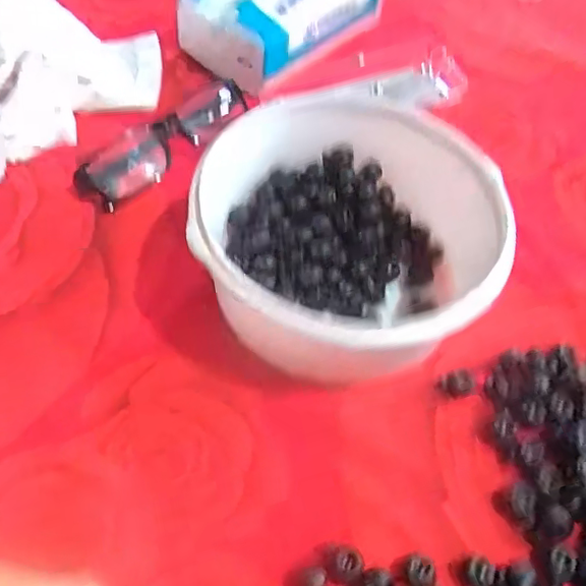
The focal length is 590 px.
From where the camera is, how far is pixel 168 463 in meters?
0.294

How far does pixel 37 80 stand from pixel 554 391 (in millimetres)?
365

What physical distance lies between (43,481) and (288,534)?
0.390ft

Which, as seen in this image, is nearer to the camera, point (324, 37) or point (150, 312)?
point (150, 312)

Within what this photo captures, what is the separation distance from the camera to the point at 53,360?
0.322 m

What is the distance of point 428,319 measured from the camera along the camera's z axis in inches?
10.50

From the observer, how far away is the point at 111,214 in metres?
0.380

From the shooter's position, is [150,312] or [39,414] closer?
[39,414]

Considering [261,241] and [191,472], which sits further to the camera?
[261,241]

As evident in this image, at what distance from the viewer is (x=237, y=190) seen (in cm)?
35.5

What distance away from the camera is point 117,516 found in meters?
0.275

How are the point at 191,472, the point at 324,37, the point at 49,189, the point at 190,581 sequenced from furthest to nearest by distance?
the point at 324,37 > the point at 49,189 > the point at 191,472 > the point at 190,581

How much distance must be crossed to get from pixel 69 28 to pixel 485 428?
0.396 meters

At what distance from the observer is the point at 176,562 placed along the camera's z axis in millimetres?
268

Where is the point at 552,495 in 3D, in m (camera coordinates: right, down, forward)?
(0.129, 0.101, 0.294)

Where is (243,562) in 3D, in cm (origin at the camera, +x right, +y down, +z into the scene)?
(-2.3, 12.3, 27.1)

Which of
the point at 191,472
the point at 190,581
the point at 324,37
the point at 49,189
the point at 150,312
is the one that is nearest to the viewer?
the point at 190,581

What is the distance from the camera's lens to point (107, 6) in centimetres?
53.1

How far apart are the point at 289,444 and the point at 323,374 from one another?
4.3 centimetres

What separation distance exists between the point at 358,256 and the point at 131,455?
17.3cm

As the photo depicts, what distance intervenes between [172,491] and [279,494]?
52mm

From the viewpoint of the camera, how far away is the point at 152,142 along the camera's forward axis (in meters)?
0.415

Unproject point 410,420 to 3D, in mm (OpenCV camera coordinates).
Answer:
(63, 69, 319)
